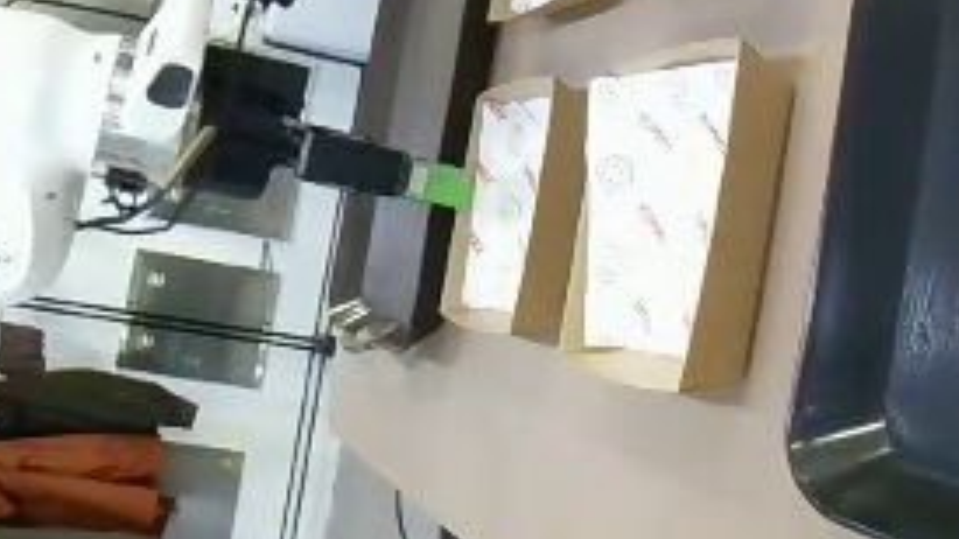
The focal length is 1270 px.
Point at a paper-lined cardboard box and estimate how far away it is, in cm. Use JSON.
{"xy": [530, 127], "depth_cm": 72.8}
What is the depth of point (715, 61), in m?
0.523
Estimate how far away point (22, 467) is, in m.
3.757
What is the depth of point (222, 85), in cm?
70.8
